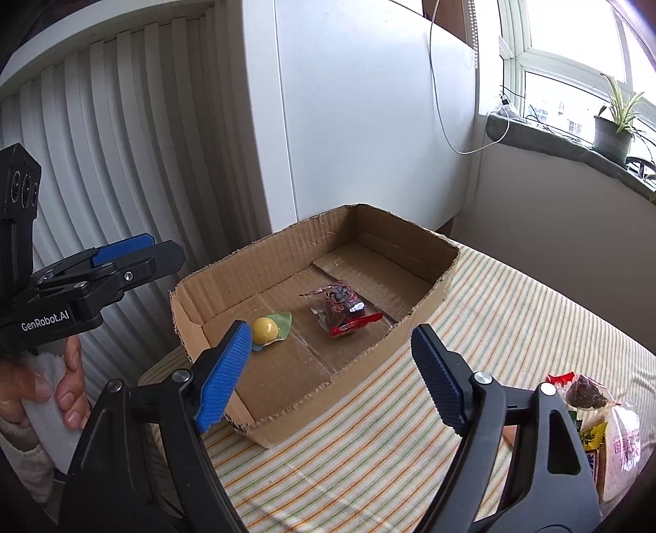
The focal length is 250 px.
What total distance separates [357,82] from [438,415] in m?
0.371

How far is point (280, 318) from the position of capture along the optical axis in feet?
0.787

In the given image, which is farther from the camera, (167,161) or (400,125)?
(400,125)

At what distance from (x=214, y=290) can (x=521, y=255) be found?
787 mm

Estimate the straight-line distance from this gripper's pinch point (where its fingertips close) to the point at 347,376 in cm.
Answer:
4.8

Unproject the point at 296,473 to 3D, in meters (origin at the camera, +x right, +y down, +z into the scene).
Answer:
(-0.024, 0.154, 0.132)

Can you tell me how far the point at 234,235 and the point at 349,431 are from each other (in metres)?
0.328

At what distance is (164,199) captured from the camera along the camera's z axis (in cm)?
28.8

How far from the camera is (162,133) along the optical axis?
243 mm

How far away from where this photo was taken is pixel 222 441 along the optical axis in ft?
0.489

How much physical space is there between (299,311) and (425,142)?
1.284 ft

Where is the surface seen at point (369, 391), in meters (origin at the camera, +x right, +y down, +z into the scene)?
(0.033, 0.109, 0.187)

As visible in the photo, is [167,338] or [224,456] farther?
[167,338]

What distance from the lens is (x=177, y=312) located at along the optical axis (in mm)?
193

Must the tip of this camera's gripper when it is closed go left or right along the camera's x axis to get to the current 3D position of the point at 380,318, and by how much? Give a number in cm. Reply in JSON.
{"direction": "right", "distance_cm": 4.8}

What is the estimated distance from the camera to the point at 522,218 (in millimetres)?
561

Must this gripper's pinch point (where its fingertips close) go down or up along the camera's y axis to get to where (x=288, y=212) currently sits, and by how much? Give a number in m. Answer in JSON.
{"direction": "up", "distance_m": 0.090}

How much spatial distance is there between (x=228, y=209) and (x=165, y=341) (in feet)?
0.878

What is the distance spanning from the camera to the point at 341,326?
0.211 meters

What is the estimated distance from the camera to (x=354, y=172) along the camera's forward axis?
0.337 m

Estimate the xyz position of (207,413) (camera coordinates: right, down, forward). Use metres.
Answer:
(-0.038, 0.047, 0.060)

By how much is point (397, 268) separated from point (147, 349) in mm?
441

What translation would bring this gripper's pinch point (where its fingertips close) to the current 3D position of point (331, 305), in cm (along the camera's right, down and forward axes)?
(0.1, 0.7, 10.5)

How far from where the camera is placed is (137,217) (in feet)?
0.887

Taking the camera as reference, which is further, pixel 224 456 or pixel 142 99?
pixel 142 99

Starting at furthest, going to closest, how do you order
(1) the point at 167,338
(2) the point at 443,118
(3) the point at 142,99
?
(2) the point at 443,118, (1) the point at 167,338, (3) the point at 142,99

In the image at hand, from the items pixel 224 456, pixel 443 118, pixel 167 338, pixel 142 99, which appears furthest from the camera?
pixel 443 118
